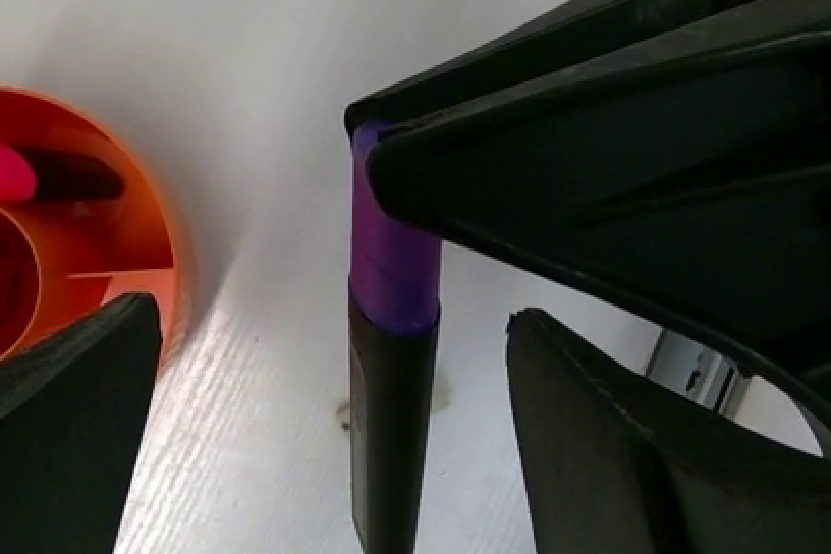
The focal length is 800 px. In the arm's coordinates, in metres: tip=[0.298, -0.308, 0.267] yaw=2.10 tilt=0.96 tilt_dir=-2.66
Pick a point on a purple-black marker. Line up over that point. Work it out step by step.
Purple-black marker: pixel (394, 312)
Spot straight below the gripper: (312, 300)
Error right in the picture: about 0.012 m
Error up in the picture: about 0.001 m
Picture right, in the arm's axes = (cos(yaw), sin(yaw)) = (cos(2.10), sin(2.10)) = (-0.505, 0.863)
Picture up, in the arm's axes = (-sin(yaw), cos(yaw)) = (-0.863, -0.505)
Move = error right * picture right + error up * picture up = 0.012 * (-0.505, 0.863) + 0.001 * (-0.863, -0.505) = (-0.007, 0.010) m
Goal = tip + move = (0.298, -0.308) + (-0.007, 0.010) = (0.291, -0.298) m
Length of the move = sqrt((-0.007)^2 + 0.010^2) = 0.012 m
Lined up already (within 0.02 m)? 0.012 < 0.02, so yes
